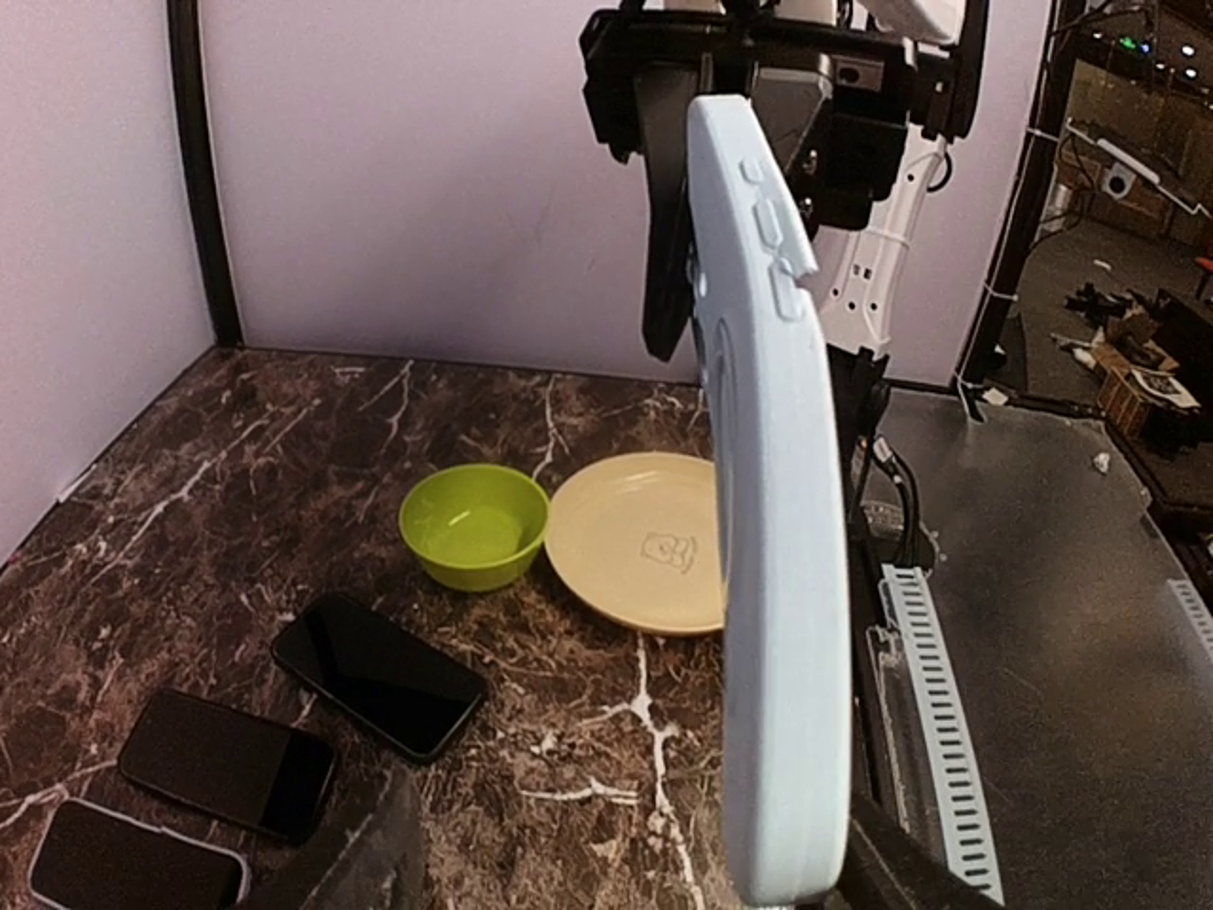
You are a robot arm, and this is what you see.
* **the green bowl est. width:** 4.3 inches
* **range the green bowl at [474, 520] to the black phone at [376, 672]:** 6.1 inches
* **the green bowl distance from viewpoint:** 20.2 inches
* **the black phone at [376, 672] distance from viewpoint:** 15.8 inches
